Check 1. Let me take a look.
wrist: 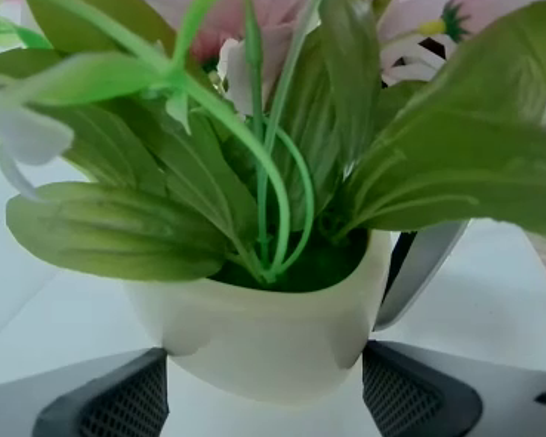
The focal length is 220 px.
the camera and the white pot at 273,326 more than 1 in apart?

yes

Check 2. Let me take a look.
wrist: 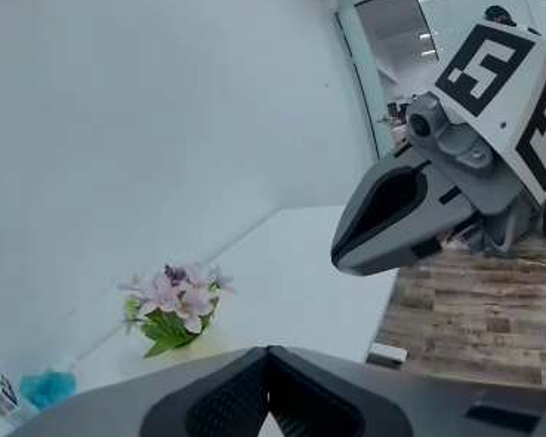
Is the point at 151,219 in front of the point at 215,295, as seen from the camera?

no

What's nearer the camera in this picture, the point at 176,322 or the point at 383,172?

The point at 383,172, by the look of it.

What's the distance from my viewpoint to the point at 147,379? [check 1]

It's 2.4 in away.

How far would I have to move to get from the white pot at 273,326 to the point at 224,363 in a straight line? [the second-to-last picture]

My estimate is 1.2 in.

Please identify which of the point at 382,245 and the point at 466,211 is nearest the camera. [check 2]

It looks like the point at 466,211 is nearer.

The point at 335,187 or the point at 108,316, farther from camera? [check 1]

The point at 108,316 is further.

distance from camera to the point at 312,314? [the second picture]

The point at 312,314 sits about 15.6 in away.

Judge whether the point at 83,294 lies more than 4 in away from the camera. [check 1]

yes

